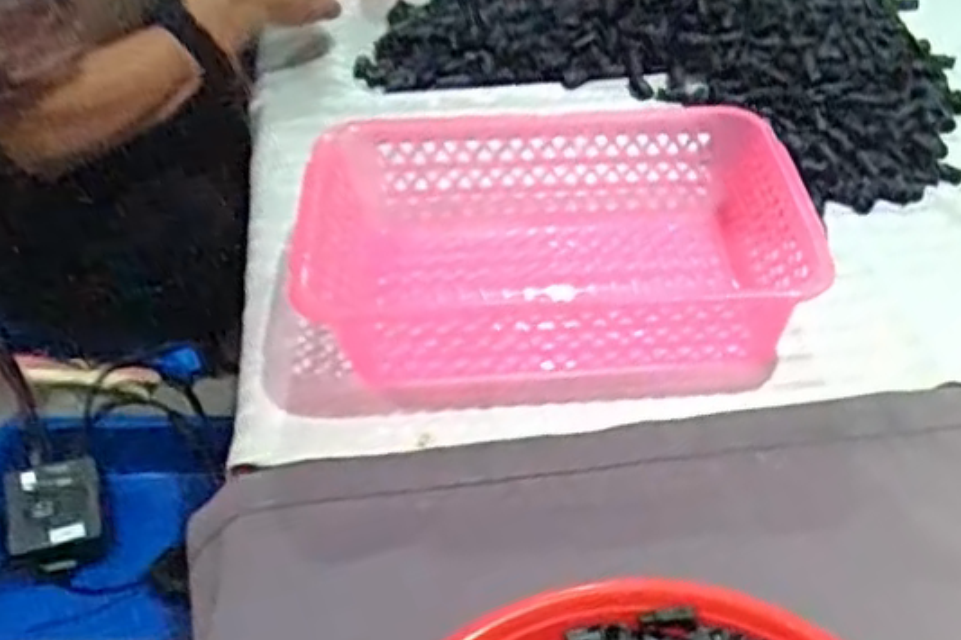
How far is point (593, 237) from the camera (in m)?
0.656
